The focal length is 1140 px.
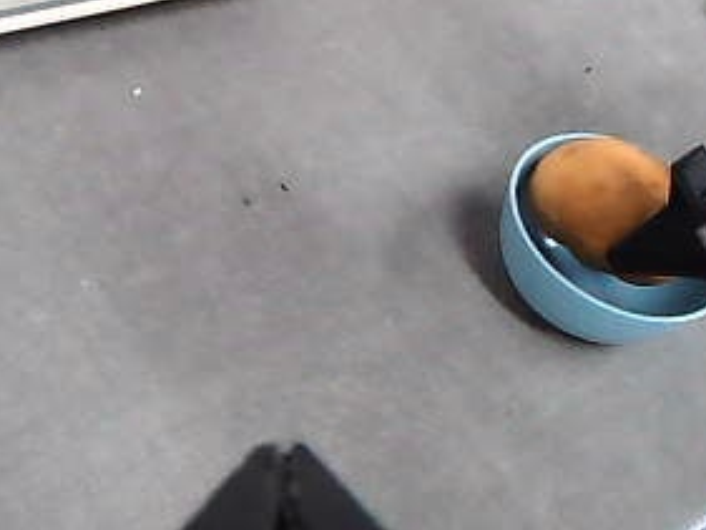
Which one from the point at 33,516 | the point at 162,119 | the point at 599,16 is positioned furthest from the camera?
the point at 599,16

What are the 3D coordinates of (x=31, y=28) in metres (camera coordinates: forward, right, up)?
(0.605, -0.173, 0.128)

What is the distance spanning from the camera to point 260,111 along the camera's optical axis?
0.623 m

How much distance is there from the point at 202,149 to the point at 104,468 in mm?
191

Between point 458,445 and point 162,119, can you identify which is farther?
point 162,119

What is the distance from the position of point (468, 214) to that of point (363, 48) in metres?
0.127

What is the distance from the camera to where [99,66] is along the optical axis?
604 mm

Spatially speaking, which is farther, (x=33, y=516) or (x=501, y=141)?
(x=501, y=141)

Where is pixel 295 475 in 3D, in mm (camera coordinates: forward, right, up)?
(121, -6, -22)

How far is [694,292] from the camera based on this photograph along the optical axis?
0.585 metres

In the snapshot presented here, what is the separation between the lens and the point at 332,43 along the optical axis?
26.50 inches

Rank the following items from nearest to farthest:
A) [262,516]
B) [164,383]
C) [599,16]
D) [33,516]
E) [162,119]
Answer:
1. [262,516]
2. [33,516]
3. [164,383]
4. [162,119]
5. [599,16]

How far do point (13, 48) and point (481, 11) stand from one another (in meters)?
0.300

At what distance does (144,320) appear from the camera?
20.52 inches

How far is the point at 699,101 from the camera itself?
746 mm

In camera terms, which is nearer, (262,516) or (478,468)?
(262,516)

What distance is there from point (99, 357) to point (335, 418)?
111 mm

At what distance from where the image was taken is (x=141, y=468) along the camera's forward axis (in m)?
0.479

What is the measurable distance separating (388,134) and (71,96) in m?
0.176

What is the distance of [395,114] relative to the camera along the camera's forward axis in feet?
2.146

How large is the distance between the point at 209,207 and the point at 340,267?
0.239ft

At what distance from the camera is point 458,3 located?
732 mm

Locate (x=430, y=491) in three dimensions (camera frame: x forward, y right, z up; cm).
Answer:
(51.7, 3.5, -10.2)
